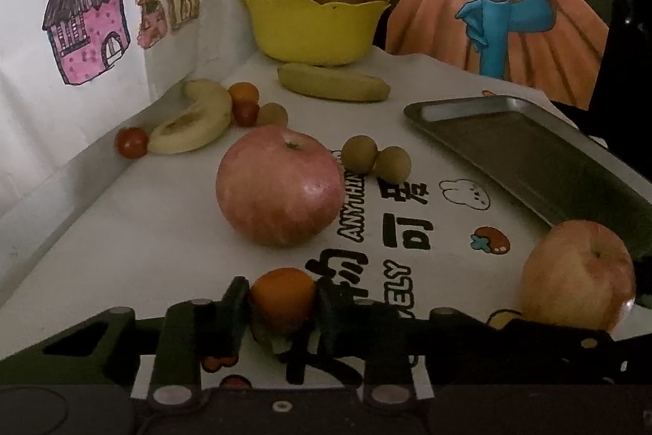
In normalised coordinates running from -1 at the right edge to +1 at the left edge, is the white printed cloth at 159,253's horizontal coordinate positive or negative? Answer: positive
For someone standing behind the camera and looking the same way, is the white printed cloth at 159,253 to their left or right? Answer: left
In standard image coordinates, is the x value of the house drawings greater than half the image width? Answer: no
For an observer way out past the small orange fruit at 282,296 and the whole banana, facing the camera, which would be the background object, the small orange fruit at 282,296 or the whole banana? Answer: the small orange fruit
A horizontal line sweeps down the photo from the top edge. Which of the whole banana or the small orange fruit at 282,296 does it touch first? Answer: the whole banana
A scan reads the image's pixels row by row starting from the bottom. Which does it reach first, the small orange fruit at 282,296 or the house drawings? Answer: the small orange fruit
